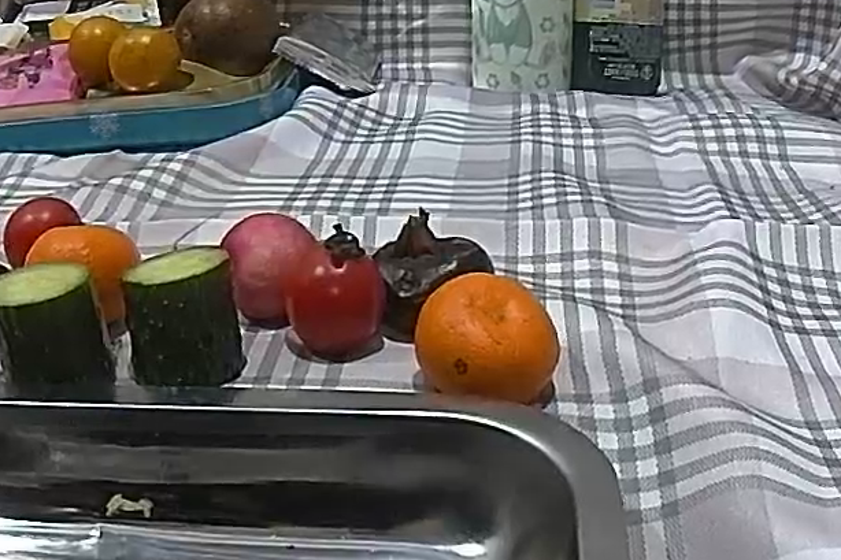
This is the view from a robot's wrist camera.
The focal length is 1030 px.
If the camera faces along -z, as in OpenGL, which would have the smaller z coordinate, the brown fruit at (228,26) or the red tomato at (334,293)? the brown fruit
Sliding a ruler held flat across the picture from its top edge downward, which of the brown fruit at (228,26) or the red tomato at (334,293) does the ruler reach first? the brown fruit
